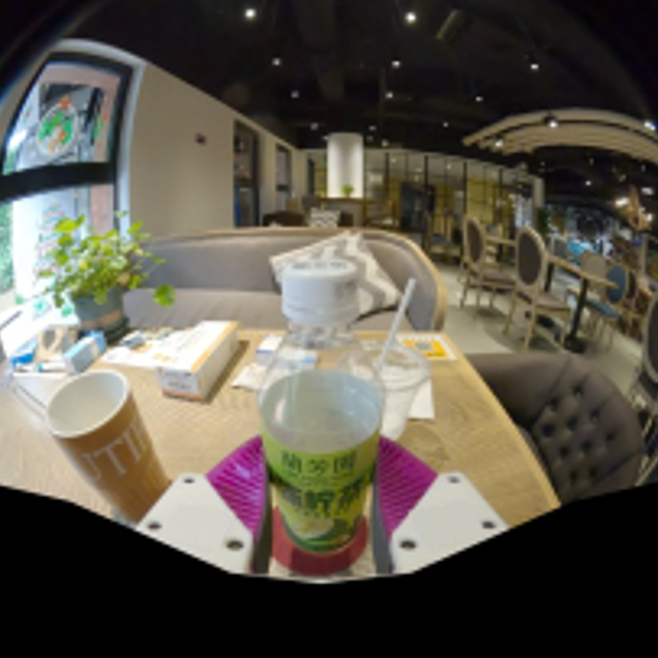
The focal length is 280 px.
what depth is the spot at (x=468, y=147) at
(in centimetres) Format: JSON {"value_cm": 447.7}
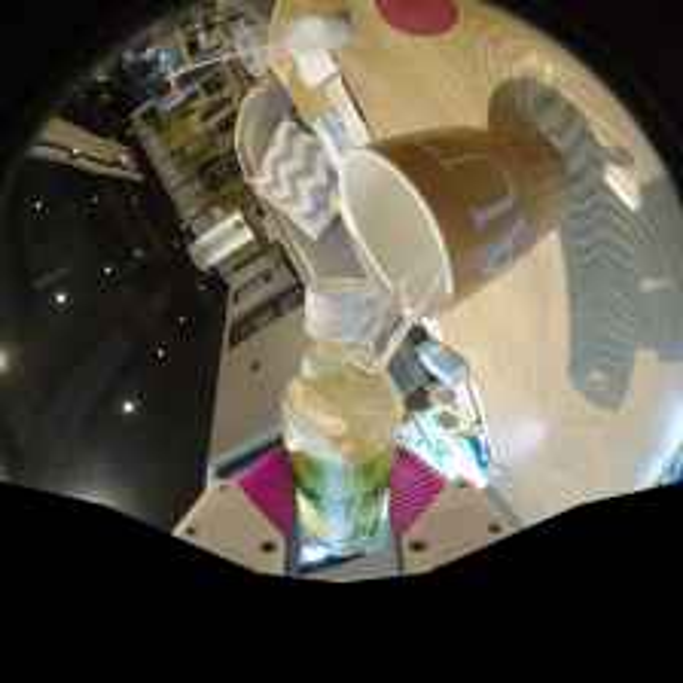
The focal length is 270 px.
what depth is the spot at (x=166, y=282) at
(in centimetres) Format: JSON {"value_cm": 393.1}
